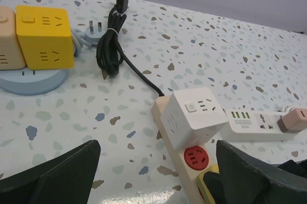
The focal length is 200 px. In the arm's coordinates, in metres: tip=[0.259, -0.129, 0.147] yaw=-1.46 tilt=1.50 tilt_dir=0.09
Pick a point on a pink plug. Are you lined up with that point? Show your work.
Pink plug: pixel (296, 119)
Where the gripper would land, going straight down: (130, 194)
Gap right in the image ~ 0.255 m
Gap up in the image ~ 0.122 m
Image right, in the arm's axes = (cos(yaw), sin(yaw)) = (cos(-1.46), sin(-1.46)) = (0.111, -0.994)
Image up, in the arm's axes = (-sin(yaw), cos(yaw)) = (0.994, 0.111)
Move = gap right * image right + gap up * image up = 0.255 * (0.111, -0.994) + 0.122 * (0.994, 0.111) = (0.150, -0.240) m
New position = tip + move = (0.259, -0.129) + (0.150, -0.240) = (0.409, -0.369) m
Distance to move = sqrt(0.150**2 + (-0.240)**2) = 0.283 m
Lined up (within 0.02 m)? 0.283 >= 0.02, so no
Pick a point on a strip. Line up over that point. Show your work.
Strip: pixel (178, 164)
Where the gripper would land, going straight down: (130, 194)
Gap right in the image ~ 0.061 m
Gap up in the image ~ 0.042 m
Image right, in the arm's axes = (cos(yaw), sin(yaw)) = (cos(-1.46), sin(-1.46)) = (0.111, -0.994)
Image up, in the arm's axes = (-sin(yaw), cos(yaw)) = (0.994, 0.111)
Move = gap right * image right + gap up * image up = 0.061 * (0.111, -0.994) + 0.042 * (0.994, 0.111) = (0.049, -0.056) m
New position = tip + move = (0.259, -0.129) + (0.049, -0.056) = (0.308, -0.185) m
Distance to move = sqrt(0.049**2 + (-0.056)**2) = 0.074 m
Lined up to begin with (within 0.02 m)? 0.074 >= 0.02, so no
